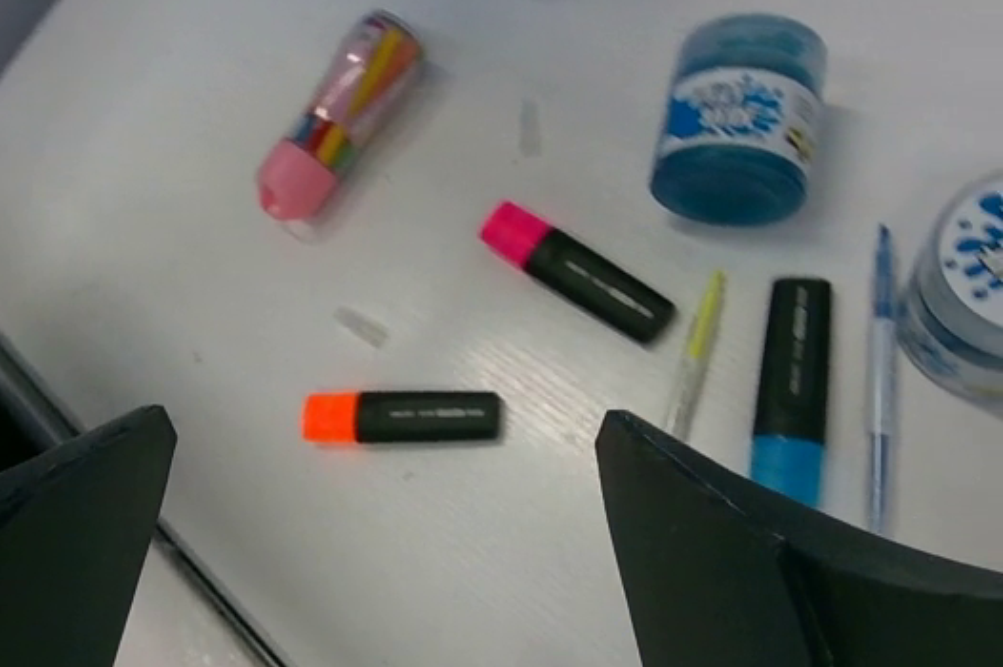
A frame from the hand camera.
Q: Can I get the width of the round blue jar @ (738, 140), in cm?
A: 5.8 cm
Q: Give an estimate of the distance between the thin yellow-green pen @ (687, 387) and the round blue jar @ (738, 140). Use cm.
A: 10.7 cm
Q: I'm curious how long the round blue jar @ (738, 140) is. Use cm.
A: 8.8 cm
